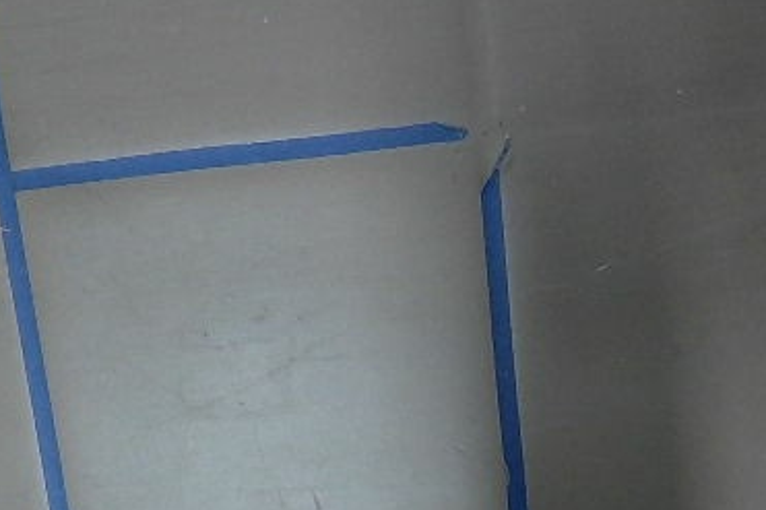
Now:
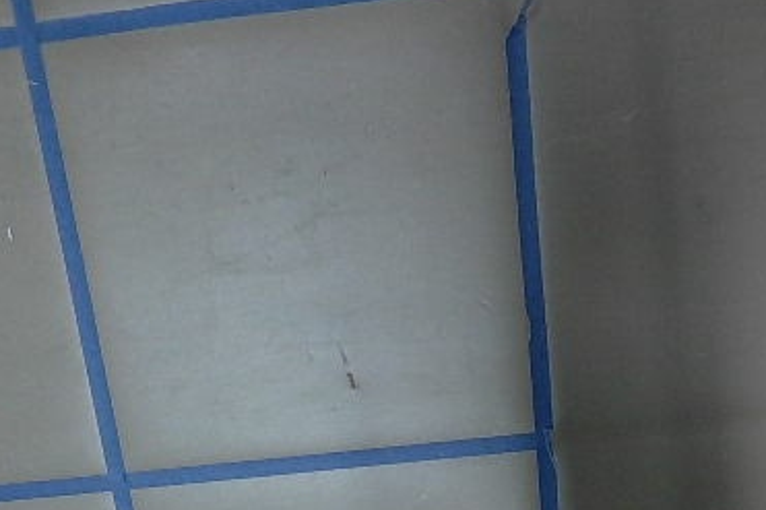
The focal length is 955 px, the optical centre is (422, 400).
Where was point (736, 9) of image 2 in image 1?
[707, 164]
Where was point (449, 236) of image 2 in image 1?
[425, 382]
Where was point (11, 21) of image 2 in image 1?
out of view
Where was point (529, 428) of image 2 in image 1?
out of view
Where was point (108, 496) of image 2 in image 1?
out of view
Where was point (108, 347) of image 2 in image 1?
[74, 493]
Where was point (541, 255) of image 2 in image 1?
[519, 401]
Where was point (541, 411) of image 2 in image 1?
out of view
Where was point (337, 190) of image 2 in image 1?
[312, 337]
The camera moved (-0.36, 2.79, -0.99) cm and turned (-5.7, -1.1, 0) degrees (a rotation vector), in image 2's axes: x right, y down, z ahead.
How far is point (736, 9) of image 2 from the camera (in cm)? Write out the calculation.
Same point in image 1: (707, 164)
Lens distortion: small
With the camera's turn undone = (707, 164) rotated by (5.7, 1.1, 0) degrees = (736, 59)
Shift in y = 59 - 9 = 50 px
Pixels from centre = 59 - 400 = -341 px
Depth = (focal length · move down - pixels from centre · move ahead) / shift = (955 · 2.79 - (-341) · (-0.99)) / 50 = (2664.45 - 337.59) / 50 = 2326.86 / 50 = 46.5 cm
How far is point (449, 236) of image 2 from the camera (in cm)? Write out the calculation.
Same point in image 1: (425, 382)
Lens distortion: small
With the camera's turn undone = (425, 382) rotated by (5.7, 1.1, 0) degrees = (443, 286)
Shift in y = 286 - 236 = 50 px
Pixels from centre = 286 - 400 = -114 px
Depth = (focal length · move down - pixels from centre · move ahead) / shift = (955 · 2.79 - (-114) · (-0.99)) / 50 = (2664.45 - 112.86) / 50 = 2551.59 / 50 = 51.0 cm
